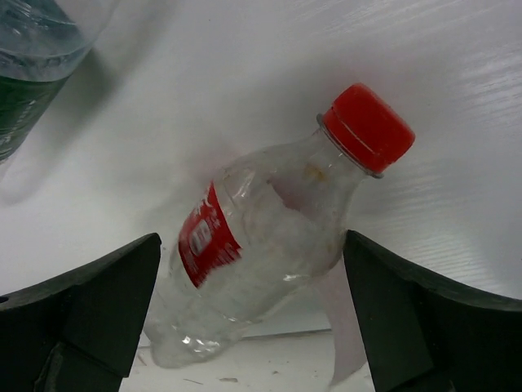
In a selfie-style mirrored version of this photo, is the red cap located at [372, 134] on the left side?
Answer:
yes
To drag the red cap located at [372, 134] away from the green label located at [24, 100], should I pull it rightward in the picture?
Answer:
yes
